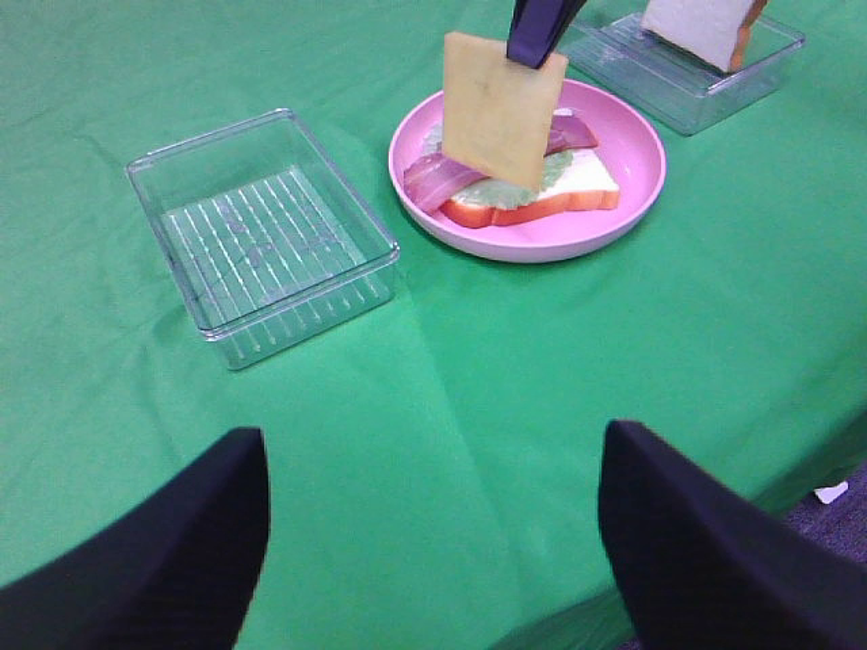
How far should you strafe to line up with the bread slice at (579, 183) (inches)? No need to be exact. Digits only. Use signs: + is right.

+5

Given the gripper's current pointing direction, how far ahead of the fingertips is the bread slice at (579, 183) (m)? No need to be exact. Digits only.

0.40

